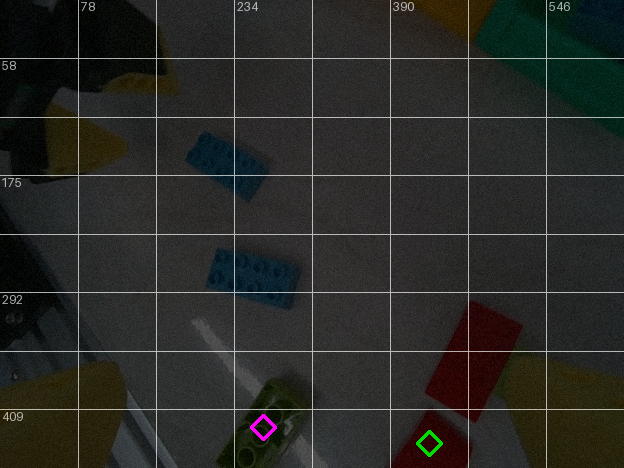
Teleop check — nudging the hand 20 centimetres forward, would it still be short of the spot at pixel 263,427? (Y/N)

N

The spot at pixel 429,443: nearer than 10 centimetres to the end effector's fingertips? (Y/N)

N

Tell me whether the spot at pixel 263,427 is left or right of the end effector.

That's left.

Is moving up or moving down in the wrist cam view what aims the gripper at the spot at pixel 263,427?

I'd say down.

